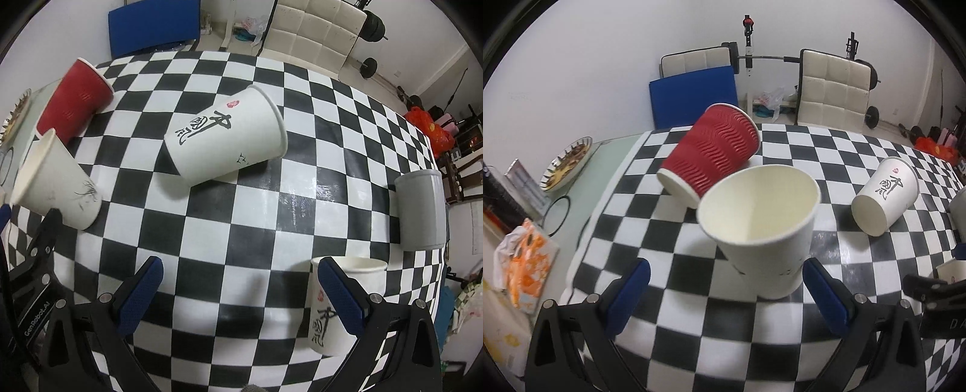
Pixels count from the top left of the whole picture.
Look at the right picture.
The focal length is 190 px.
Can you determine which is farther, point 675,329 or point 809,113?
point 809,113

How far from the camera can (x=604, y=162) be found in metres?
0.320

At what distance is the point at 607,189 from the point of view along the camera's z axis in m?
0.262

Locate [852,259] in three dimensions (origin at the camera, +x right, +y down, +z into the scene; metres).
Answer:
(0.138, 0.060, 0.162)

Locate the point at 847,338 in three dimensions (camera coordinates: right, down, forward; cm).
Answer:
(5.0, 5.5, 4.8)

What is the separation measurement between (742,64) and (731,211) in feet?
5.958

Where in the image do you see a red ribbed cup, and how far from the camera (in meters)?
(712, 150), 0.195 meters

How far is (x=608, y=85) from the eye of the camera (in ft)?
1.590

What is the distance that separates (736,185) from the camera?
0.134 metres

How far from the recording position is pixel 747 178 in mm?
134

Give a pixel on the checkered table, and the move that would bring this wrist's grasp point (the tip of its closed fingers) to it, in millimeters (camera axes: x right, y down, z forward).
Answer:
(694,340), offset (-27, 90, 3)

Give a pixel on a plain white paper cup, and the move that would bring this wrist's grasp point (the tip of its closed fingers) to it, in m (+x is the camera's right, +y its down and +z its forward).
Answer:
(762, 229), offset (0.028, -0.016, 0.005)

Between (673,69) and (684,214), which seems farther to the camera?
(673,69)

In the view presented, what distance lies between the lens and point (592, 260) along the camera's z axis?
0.187 meters

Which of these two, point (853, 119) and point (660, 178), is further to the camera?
point (853, 119)

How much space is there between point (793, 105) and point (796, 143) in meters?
1.793

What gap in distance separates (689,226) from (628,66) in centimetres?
79.4

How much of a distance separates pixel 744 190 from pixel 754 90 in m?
1.981

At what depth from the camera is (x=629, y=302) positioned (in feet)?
0.260

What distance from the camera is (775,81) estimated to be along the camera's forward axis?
1.561 metres
